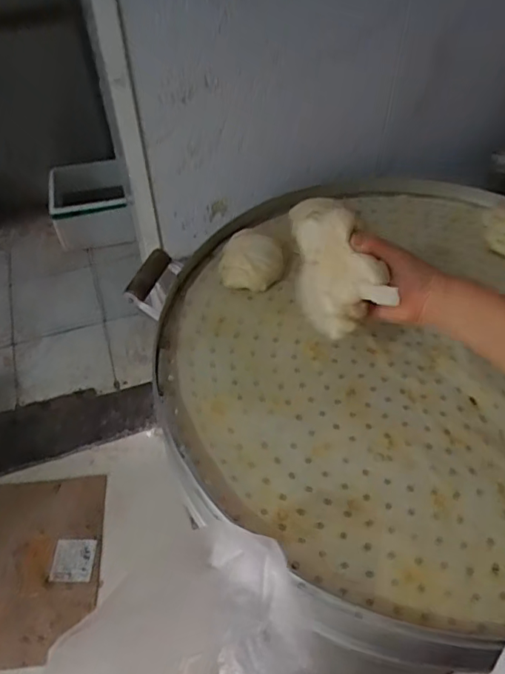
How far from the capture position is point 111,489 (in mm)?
1416

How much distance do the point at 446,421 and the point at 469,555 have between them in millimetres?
157

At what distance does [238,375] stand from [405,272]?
254mm

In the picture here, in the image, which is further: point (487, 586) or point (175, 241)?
point (175, 241)

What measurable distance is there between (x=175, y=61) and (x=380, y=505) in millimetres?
636

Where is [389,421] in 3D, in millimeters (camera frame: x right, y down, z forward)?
(163, 100, 634)

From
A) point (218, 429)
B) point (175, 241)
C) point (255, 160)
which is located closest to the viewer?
point (218, 429)

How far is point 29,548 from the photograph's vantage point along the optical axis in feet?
4.308

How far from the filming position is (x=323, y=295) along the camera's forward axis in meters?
0.570

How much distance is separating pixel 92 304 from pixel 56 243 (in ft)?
1.148

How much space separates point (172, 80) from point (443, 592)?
2.360 ft

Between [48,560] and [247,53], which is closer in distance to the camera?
[247,53]

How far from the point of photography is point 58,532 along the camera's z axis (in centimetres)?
134.6

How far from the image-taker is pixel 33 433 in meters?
1.517

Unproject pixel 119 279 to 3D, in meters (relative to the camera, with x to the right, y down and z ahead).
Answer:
(-0.468, -0.202, 1.870)

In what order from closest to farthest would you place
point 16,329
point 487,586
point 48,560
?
1. point 487,586
2. point 48,560
3. point 16,329

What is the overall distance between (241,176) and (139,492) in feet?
2.819

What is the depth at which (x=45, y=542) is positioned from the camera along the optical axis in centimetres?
132.6

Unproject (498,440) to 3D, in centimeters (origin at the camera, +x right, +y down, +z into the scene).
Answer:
(28.8, 12.1, 62.0)

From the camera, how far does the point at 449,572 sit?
20.66 inches

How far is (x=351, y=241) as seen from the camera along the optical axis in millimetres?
520

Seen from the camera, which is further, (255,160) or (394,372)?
(255,160)

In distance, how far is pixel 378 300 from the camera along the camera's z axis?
52.4 centimetres
